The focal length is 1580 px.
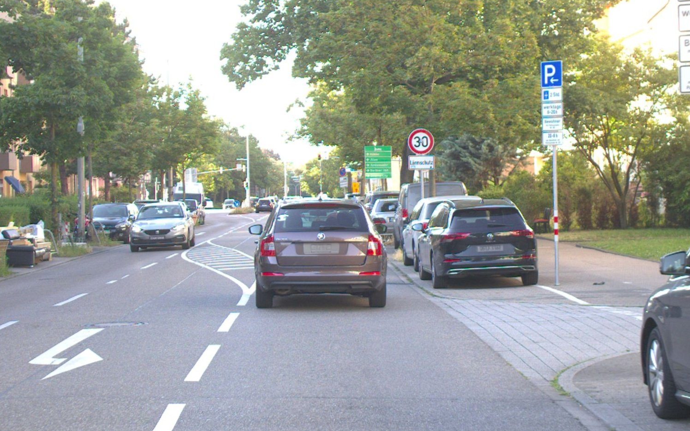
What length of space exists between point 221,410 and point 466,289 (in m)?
15.5

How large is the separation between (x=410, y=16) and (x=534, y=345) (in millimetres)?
22007

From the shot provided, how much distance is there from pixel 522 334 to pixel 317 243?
11.9 ft

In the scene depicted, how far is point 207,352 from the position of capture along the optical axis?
15340 millimetres

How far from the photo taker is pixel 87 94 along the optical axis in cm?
4347

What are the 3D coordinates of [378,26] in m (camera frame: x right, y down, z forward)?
(0.83, -4.55, 38.23)

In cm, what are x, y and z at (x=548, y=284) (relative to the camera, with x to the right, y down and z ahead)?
(340, 114, 2647)

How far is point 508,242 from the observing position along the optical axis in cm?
2554

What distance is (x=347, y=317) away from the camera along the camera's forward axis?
64.8 ft

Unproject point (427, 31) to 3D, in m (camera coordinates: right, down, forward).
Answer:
(2.02, -4.47, 38.62)

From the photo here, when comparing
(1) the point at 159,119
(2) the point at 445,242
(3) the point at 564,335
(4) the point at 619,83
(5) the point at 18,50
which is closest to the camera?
(3) the point at 564,335

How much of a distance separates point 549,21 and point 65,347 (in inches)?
1116

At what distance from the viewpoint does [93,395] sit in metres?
12.1

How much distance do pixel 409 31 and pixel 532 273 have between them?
11649 millimetres

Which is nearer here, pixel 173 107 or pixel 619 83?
pixel 619 83

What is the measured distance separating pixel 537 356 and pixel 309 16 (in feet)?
94.2

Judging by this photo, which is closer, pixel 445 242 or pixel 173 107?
pixel 445 242

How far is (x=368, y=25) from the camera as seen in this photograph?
1495 inches

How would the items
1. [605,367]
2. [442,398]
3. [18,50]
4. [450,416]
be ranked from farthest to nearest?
[18,50]
[605,367]
[442,398]
[450,416]

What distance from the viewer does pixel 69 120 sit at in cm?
4542

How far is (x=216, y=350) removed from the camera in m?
15.4

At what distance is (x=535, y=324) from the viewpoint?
1824 cm
